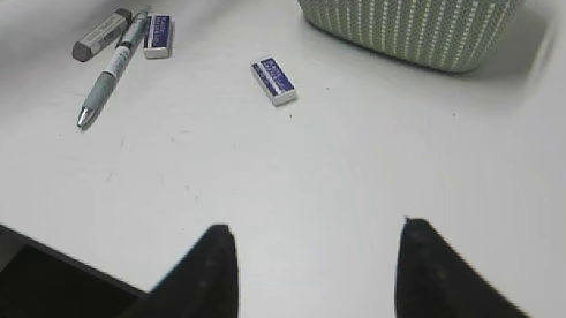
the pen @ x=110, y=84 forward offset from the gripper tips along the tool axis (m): 0.34
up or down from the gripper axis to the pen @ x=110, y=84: down
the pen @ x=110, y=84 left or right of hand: left
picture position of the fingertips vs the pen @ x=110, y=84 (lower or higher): lower
